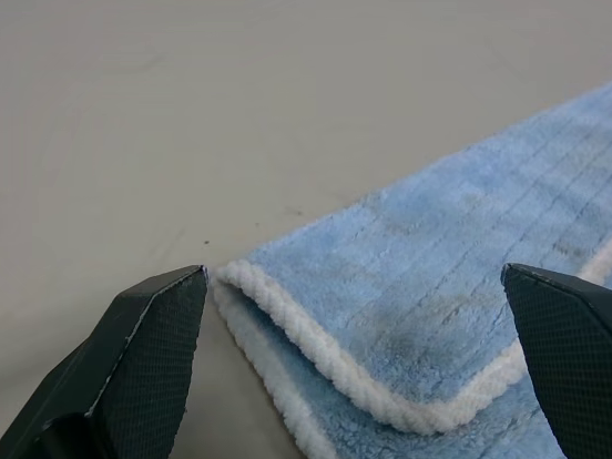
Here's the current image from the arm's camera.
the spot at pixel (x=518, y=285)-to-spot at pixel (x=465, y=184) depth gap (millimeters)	102
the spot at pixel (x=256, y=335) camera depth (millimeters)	138
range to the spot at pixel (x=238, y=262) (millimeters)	151
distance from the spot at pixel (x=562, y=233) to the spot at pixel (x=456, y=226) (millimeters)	47
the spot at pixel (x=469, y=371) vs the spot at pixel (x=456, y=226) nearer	spot at pixel (x=469, y=371)
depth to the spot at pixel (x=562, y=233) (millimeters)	181
